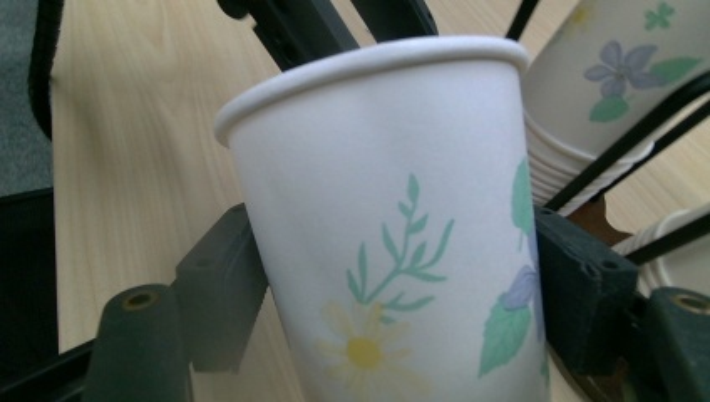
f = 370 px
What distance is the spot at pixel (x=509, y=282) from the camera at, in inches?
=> It's about 2.5 in away.
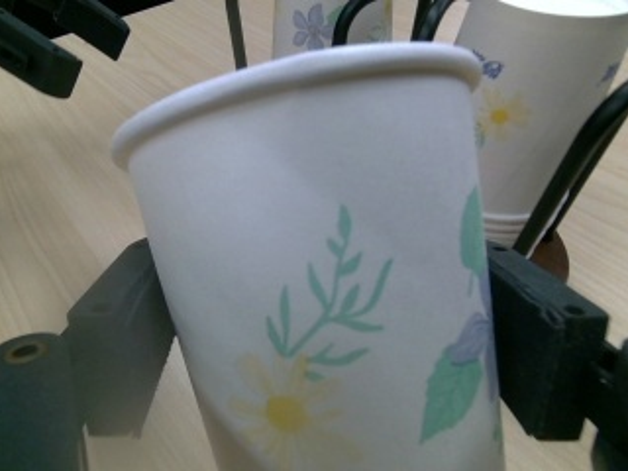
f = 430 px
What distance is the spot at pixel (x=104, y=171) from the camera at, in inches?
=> It's about 11.6 in away.
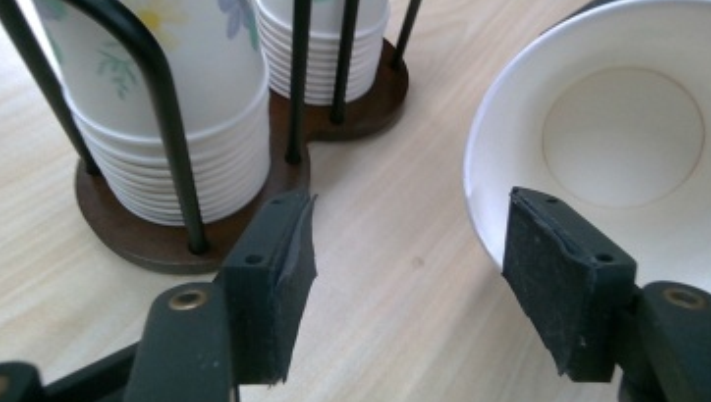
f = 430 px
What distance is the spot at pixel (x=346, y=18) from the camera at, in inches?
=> It's about 7.3 in away.
